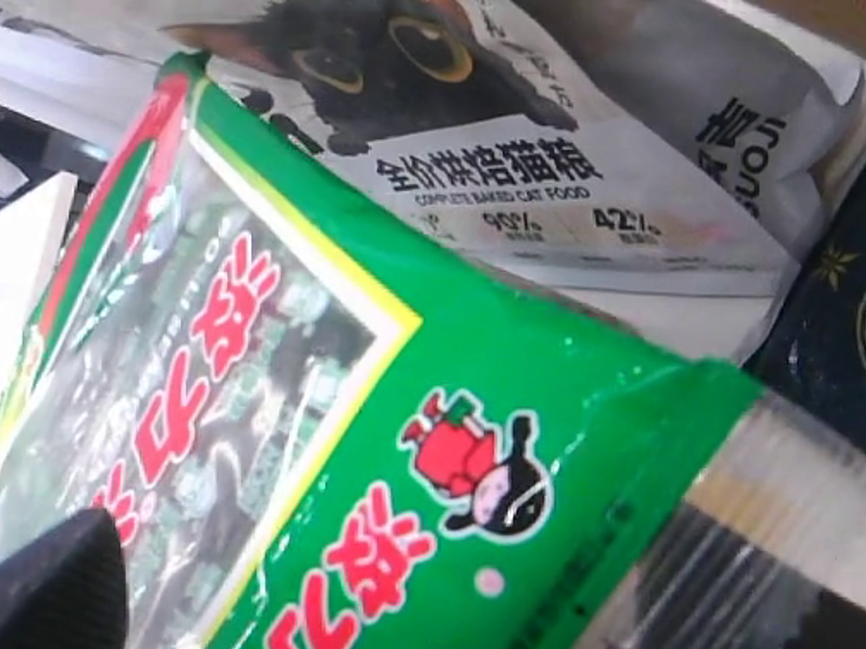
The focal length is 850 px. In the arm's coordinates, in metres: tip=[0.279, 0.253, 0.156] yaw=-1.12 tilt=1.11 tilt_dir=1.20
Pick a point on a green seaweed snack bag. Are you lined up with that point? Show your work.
Green seaweed snack bag: at (336, 448)
Going straight down, the gripper lands at: (378, 616)
Offset right in the picture ≈ -0.001 m
Offset up in the picture ≈ 0.023 m
Picture right, in the arm's axes = (cos(yaw), sin(yaw)) = (cos(-1.12), sin(-1.12)) = (0.436, -0.900)
Picture up, in the arm's axes = (-sin(yaw), cos(yaw)) = (0.900, 0.436)
Move = offset right × picture right + offset up × picture up = -0.001 × (0.436, -0.900) + 0.023 × (0.900, 0.436) = (0.020, 0.011) m
Target = tip + move = (0.279, 0.253) + (0.020, 0.011) = (0.299, 0.264) m
Length of the move = √(0.020² + 0.011²) = 0.023 m
Lined up (within 0.02 m)? 0.023 ≥ 0.02, so no
